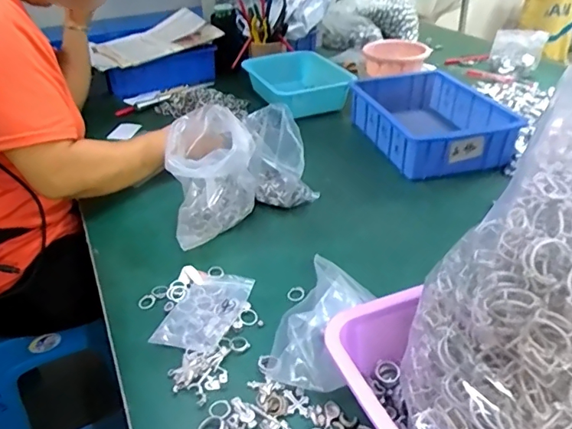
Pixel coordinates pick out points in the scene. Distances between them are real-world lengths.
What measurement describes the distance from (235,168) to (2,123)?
1.269ft

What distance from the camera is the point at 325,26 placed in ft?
4.715

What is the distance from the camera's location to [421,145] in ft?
2.527

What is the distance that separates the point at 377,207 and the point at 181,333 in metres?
0.392

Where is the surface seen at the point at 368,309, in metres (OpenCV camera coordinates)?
(0.077, 0.089, 0.453)

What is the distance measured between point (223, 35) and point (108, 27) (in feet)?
3.376

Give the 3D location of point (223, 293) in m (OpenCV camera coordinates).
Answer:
(-0.075, 0.093, 0.563)

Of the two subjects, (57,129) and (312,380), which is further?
(57,129)

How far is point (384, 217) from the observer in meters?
0.754

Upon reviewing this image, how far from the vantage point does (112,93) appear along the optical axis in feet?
3.729

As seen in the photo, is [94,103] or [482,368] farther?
[94,103]

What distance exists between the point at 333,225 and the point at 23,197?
0.494 meters

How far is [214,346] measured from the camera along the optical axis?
496 mm

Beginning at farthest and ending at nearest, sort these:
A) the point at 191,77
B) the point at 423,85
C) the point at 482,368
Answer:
the point at 191,77 → the point at 423,85 → the point at 482,368

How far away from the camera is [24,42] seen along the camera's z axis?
0.610 metres

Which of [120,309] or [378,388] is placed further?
[120,309]

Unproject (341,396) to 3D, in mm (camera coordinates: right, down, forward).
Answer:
(52, 171, 455)

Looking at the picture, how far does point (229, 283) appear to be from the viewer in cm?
57.2

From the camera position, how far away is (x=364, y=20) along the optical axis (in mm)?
1429

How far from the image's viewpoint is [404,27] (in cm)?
142.0

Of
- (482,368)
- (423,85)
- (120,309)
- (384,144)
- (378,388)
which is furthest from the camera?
(423,85)

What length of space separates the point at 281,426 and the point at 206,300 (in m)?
0.179

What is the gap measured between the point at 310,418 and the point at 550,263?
0.859ft
